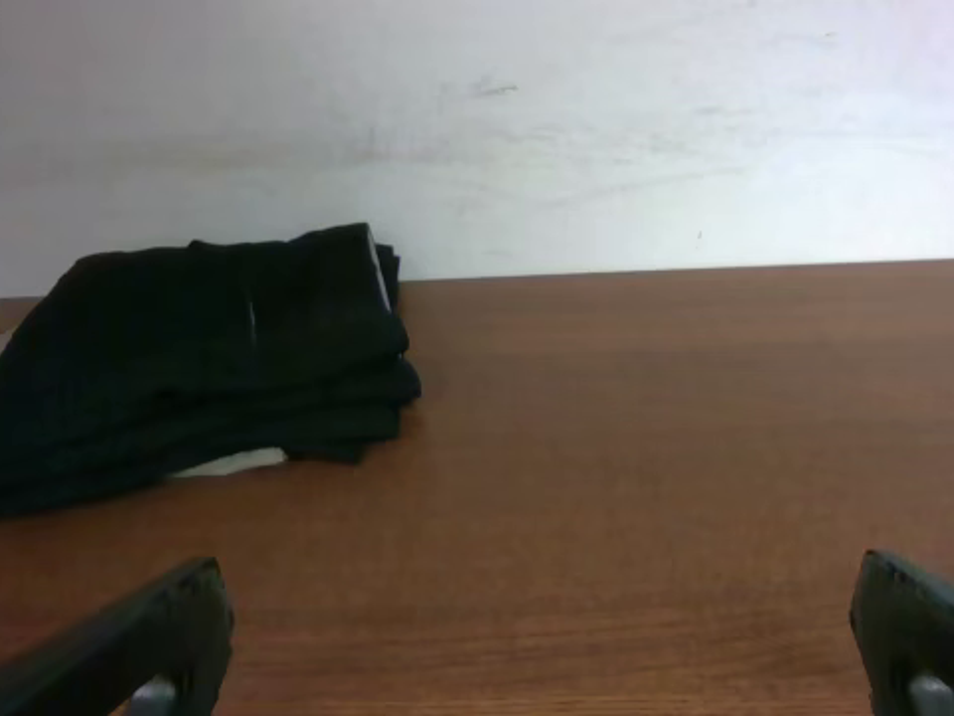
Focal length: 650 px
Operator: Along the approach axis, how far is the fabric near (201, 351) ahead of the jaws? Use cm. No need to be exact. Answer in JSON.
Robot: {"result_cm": 30}
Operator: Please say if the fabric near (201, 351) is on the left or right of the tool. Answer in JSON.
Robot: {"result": "left"}
